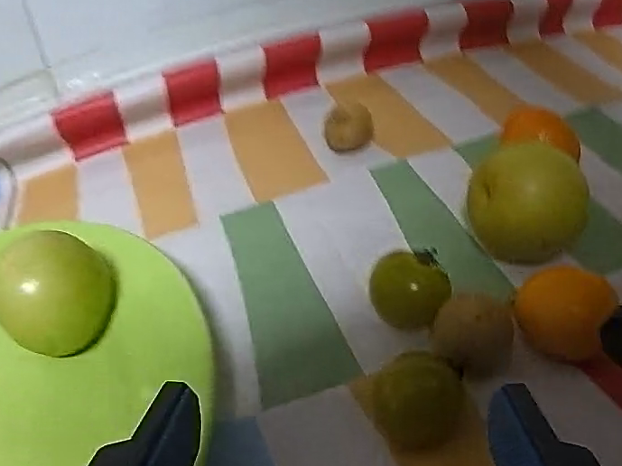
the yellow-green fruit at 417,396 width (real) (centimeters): 2.8
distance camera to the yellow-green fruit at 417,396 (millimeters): 159
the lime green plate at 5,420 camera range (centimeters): 18.1
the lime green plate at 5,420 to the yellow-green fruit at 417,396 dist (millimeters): 157
